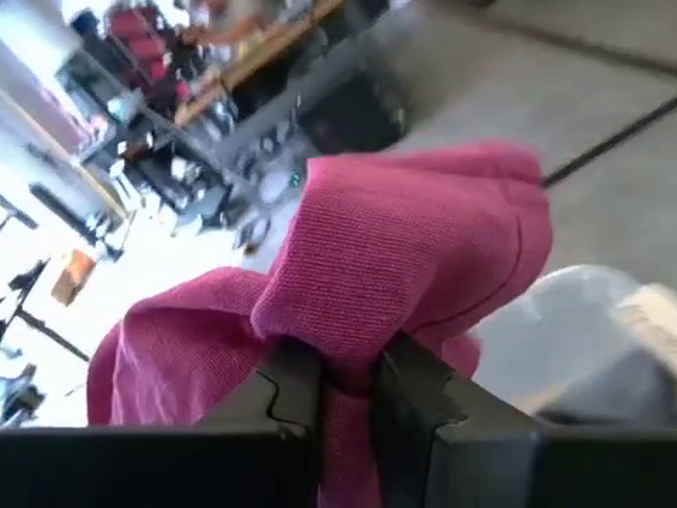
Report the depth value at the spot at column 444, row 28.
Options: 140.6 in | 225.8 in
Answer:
140.6 in
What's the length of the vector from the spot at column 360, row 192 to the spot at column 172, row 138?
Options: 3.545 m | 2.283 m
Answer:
3.545 m
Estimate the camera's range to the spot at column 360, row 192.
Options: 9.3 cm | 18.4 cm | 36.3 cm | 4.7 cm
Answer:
9.3 cm
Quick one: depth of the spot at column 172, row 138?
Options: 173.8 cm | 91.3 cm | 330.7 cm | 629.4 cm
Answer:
330.7 cm
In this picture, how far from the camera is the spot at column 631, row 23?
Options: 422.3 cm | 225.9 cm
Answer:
225.9 cm
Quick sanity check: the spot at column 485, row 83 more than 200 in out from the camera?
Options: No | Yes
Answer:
No
